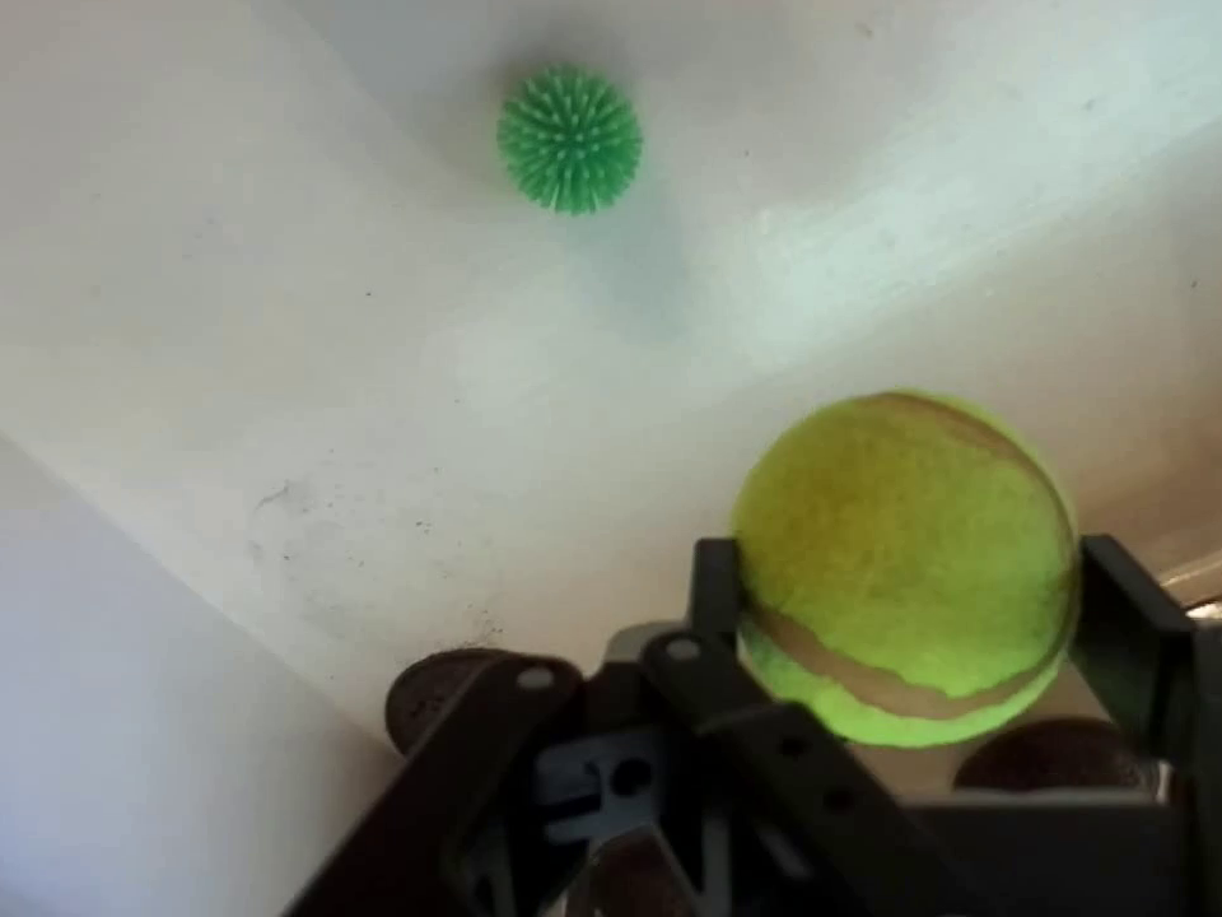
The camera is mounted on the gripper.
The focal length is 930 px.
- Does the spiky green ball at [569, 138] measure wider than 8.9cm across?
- no
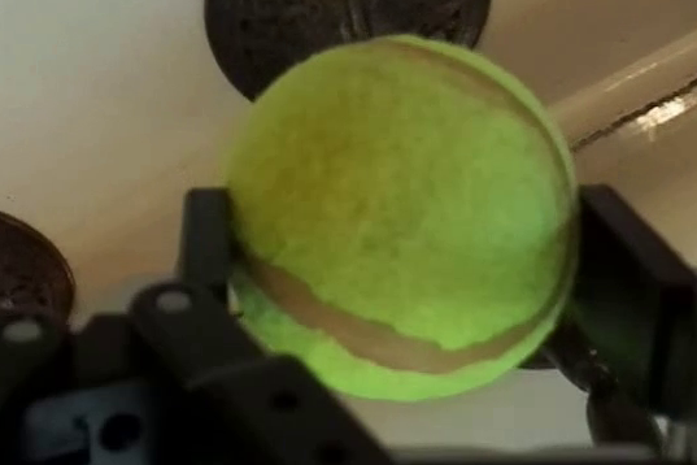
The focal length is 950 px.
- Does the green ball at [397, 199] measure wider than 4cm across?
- yes
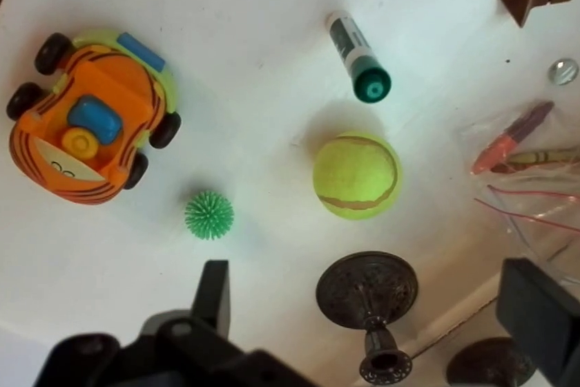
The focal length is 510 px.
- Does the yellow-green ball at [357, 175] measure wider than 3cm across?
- yes
